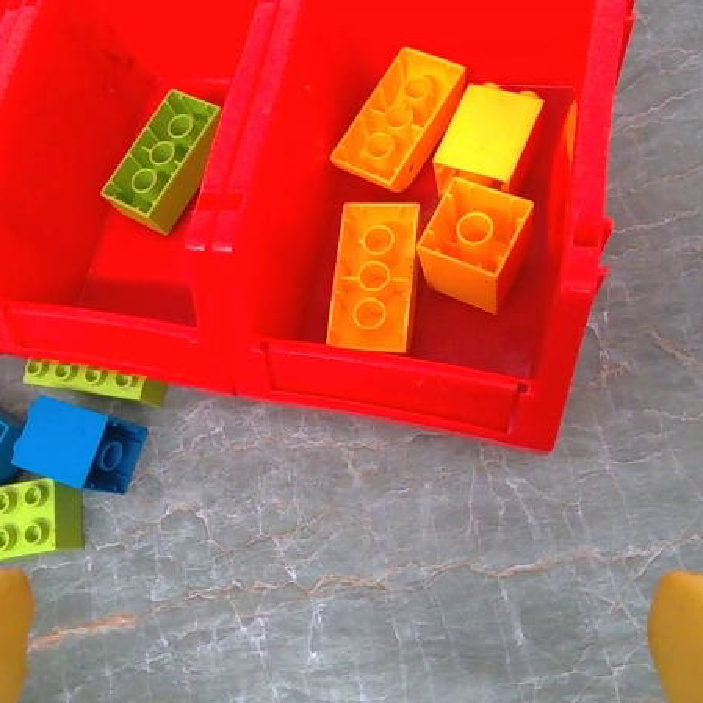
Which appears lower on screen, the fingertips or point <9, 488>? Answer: the fingertips
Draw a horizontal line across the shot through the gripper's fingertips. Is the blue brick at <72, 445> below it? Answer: no
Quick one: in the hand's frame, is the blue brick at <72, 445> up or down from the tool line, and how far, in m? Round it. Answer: down by 0.07 m
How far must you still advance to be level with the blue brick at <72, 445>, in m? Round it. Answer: around 0.15 m
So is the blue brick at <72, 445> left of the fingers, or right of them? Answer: left
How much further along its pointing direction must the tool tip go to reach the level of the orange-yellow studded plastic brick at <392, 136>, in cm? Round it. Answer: around 21 cm
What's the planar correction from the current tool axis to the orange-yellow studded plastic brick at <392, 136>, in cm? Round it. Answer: right by 2 cm and up by 5 cm
